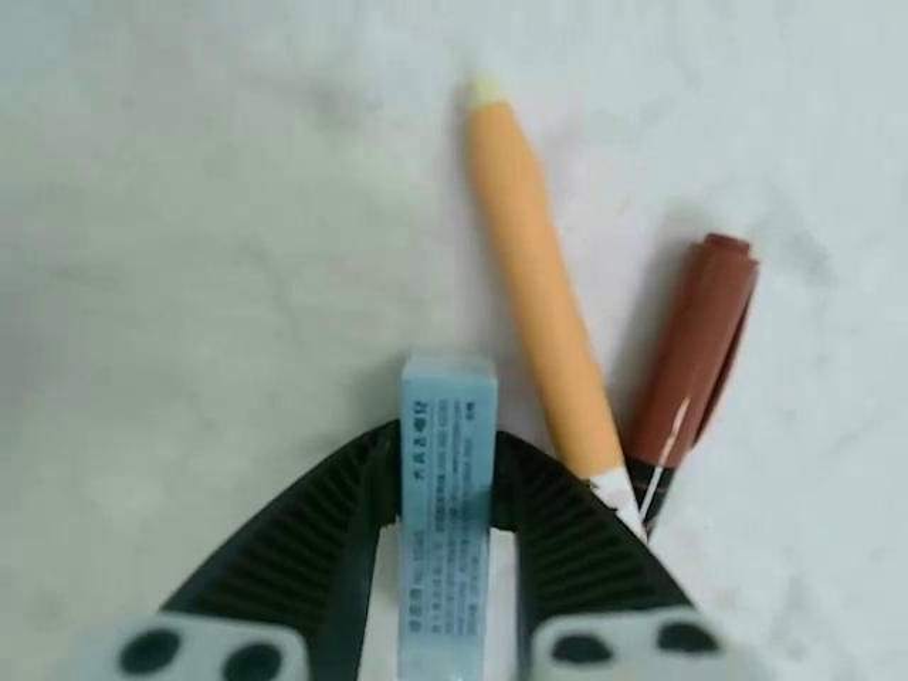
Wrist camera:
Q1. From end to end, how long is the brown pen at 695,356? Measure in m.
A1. 0.057 m

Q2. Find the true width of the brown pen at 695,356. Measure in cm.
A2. 1.6 cm

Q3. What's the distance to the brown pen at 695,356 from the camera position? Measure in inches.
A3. 5.0 in

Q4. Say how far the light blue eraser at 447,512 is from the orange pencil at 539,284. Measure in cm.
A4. 4.7 cm

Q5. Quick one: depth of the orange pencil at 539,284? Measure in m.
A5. 0.124 m

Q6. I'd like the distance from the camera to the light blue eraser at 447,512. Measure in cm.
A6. 12.0 cm

